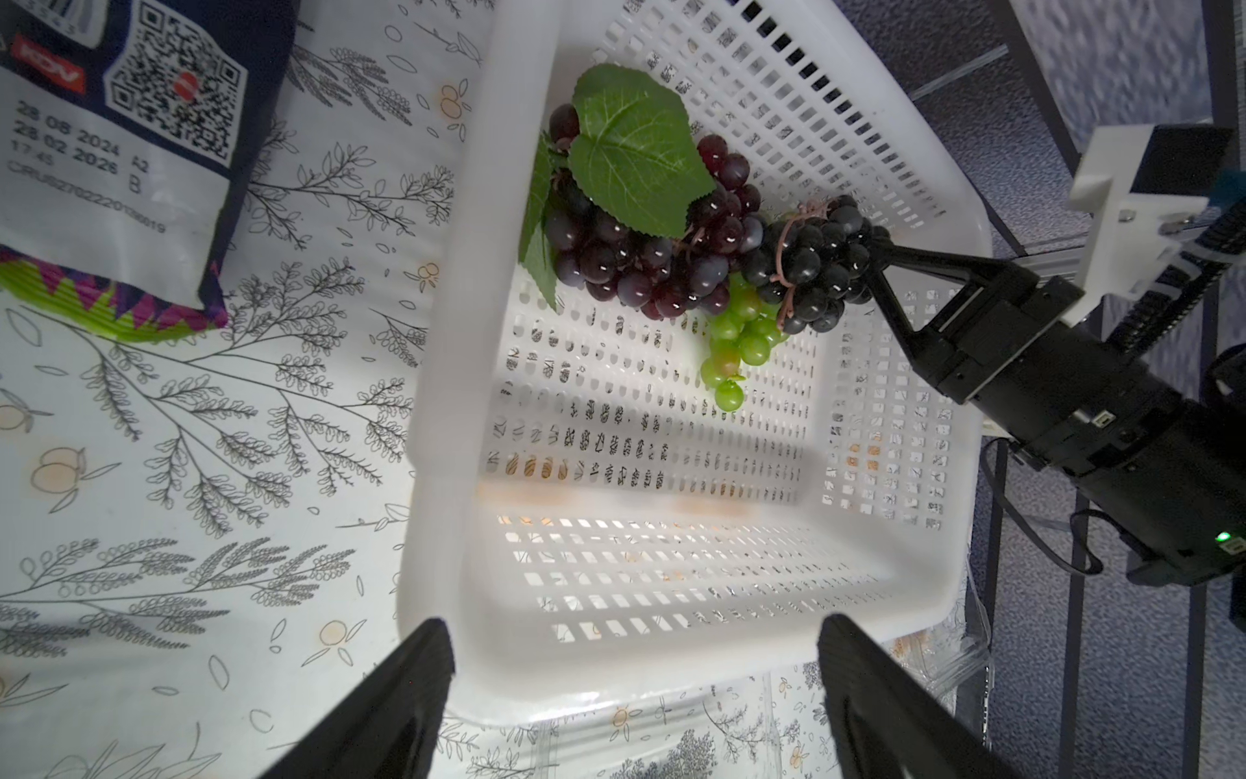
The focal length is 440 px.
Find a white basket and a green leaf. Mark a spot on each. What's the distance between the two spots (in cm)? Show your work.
White basket: at (642, 539), depth ≈ 22.7 cm
Green leaf: at (638, 166), depth ≈ 18.9 cm
Offset across the image ≈ 16.3 cm
Depth offset = 22.7 - 18.9 = 3.8 cm
Straight-line distance = √(offset across the image² + depth offset²) = √(16.3² + 3.8²) = 16.7 cm
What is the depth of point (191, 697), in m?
0.157
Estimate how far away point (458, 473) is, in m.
0.107
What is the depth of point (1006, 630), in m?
0.593
